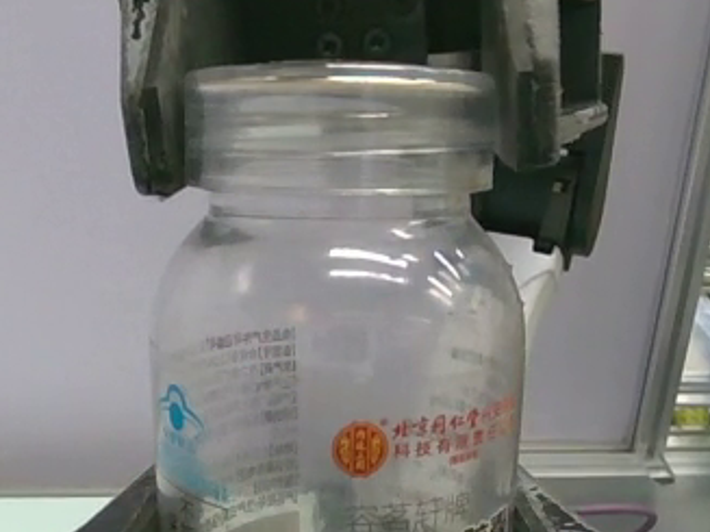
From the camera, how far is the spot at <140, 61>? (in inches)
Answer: About 5.2 in from the camera.
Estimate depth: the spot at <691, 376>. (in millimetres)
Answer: It's roughly 981 mm from the lens.
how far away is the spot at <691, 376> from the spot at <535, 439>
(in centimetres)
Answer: ~24.9 cm
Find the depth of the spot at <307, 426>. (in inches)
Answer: About 4.0 in.
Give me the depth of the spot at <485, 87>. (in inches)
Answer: Looks like 4.5 in.
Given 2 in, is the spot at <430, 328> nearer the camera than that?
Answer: No.
